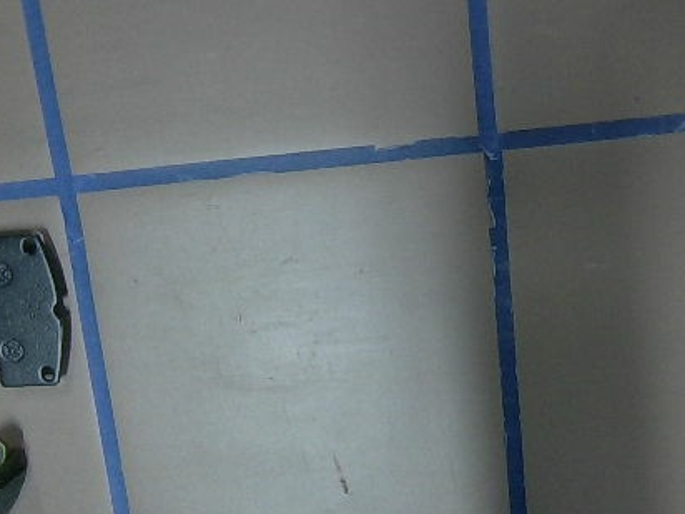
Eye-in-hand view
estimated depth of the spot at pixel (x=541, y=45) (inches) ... 16.1
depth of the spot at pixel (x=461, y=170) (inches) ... 16.7
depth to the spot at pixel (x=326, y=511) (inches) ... 18.3
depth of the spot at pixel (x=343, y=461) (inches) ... 18.0
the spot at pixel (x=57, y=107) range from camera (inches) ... 17.3
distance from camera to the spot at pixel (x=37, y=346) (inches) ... 17.9
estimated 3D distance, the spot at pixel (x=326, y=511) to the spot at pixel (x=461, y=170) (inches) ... 8.6
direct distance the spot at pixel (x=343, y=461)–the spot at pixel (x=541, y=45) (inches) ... 10.3
